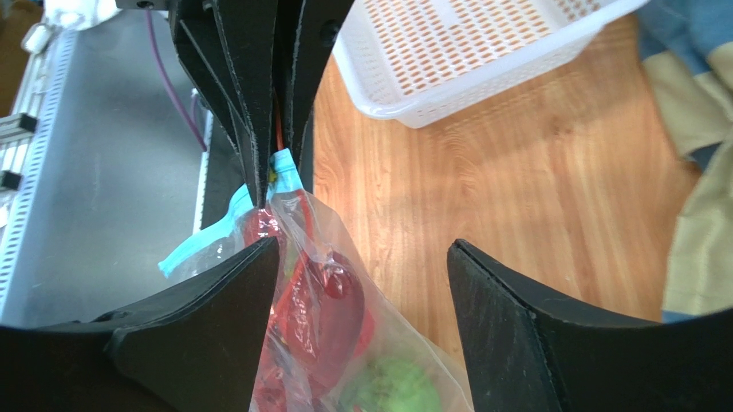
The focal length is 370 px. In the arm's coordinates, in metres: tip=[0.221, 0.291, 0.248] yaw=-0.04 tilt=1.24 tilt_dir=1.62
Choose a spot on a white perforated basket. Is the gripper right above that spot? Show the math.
White perforated basket: at (431, 55)
Going straight down, the gripper lands at: (427, 300)
Gap right in the picture ≈ 0.025 m
Gap up in the picture ≈ 0.282 m
Picture right, in the arm's axes = (cos(yaw), sin(yaw)) = (cos(-0.04), sin(-0.04)) = (0.999, -0.040)
Picture up, in the arm's axes = (-sin(yaw), cos(yaw)) = (0.040, 0.999)
Move = gap right × picture right + gap up × picture up = 0.025 × (0.999, -0.040) + 0.282 × (0.040, 0.999) = (0.036, 0.281) m
Target = tip + move = (0.221, 0.291) + (0.036, 0.281) = (0.257, 0.572) m
Distance to move = √(0.036² + 0.281²) = 0.283 m
Lined up (within 0.02 m)? 0.283 ≥ 0.02, so no
